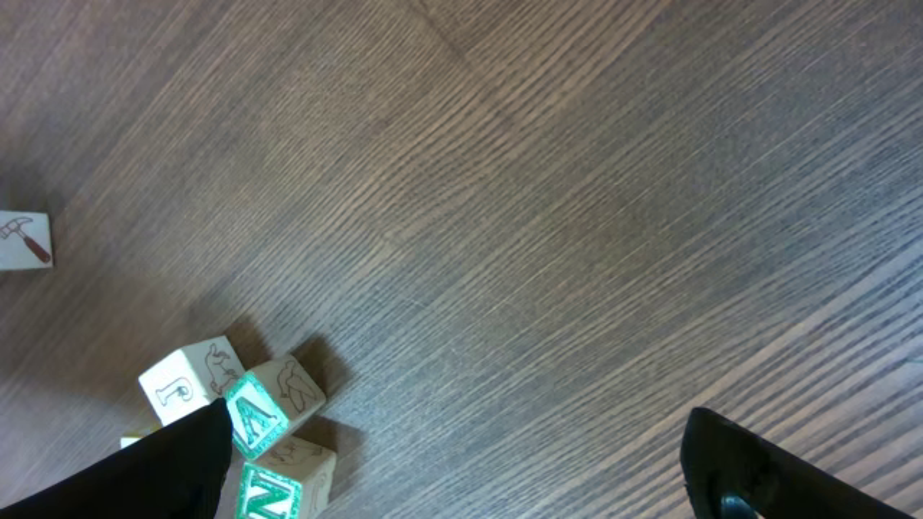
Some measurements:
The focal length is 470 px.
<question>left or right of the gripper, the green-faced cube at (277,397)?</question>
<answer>left</answer>
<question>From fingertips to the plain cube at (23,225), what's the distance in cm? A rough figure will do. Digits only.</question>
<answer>28</answer>
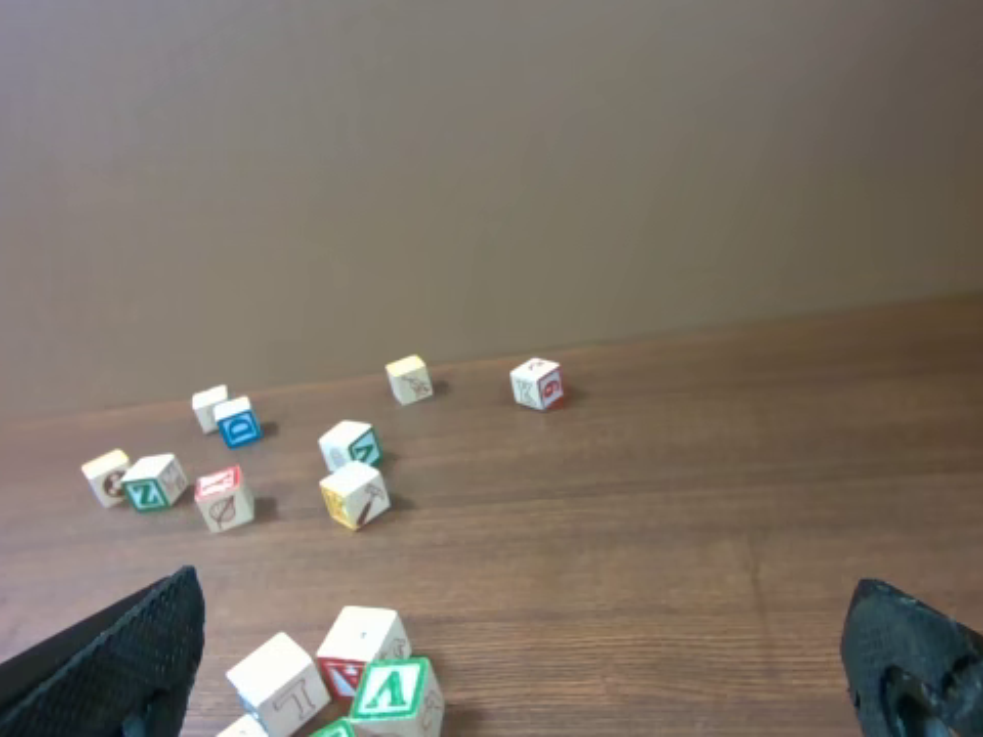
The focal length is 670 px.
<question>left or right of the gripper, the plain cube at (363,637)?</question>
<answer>left</answer>
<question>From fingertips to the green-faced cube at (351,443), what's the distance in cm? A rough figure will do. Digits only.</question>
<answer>41</answer>
